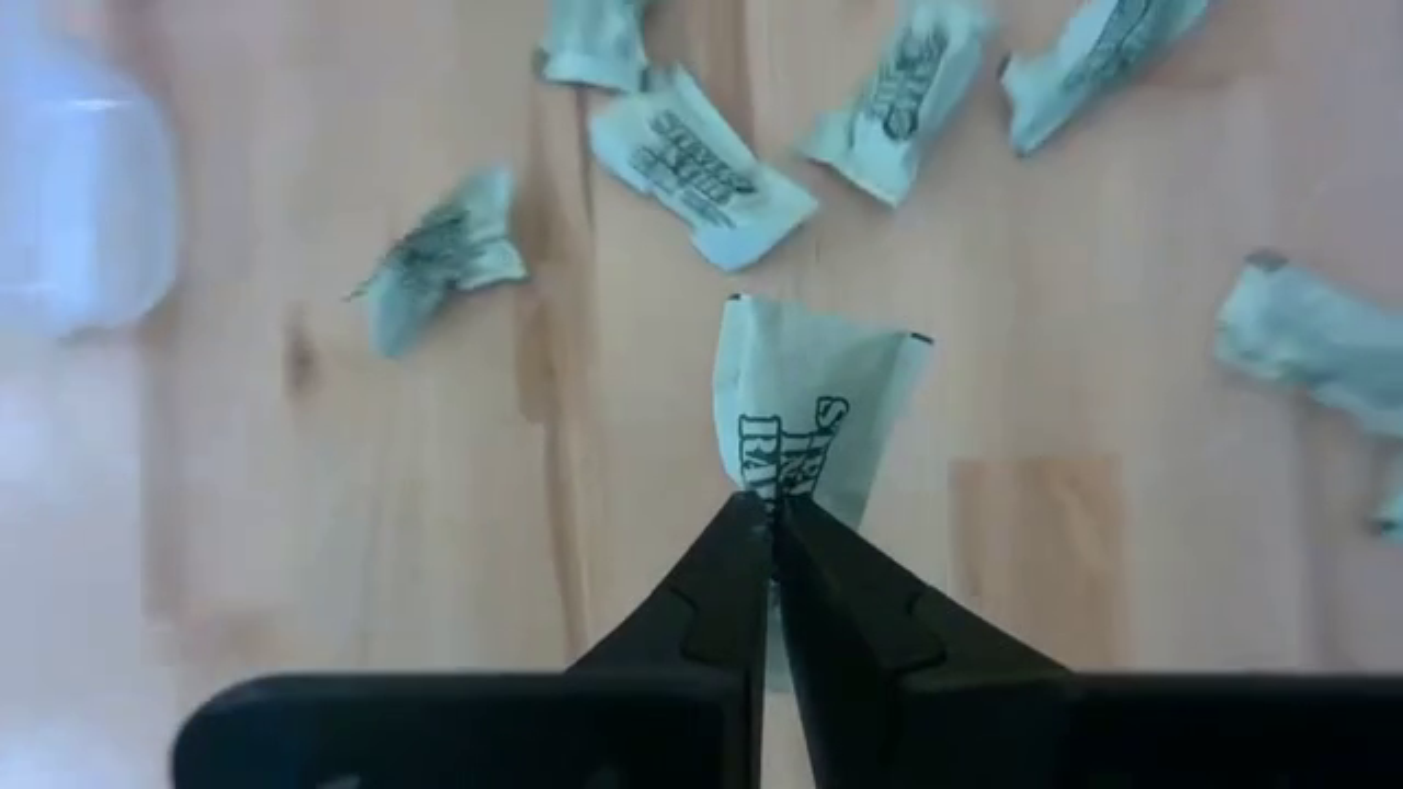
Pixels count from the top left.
(1) the pale green Stevia sachet at (665, 143), width
Measure in cm. Reply in plain English.
Solution: About 2.6 centimetres, judging by the image.
(2) how far away is the pale green Stevia sachet at (665, 143) from the pale green-and-white paper sachet at (1123, 31)
Measure in cm. Reply in plain English.
Solution: Estimated: 11.2 centimetres.
